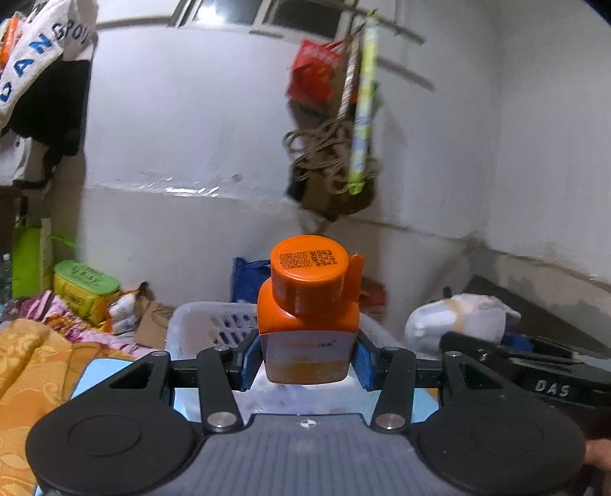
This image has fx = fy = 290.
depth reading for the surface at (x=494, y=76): 98.1 cm
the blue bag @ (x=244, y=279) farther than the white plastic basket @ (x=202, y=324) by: 58.7 cm
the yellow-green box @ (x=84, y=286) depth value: 75.7 cm
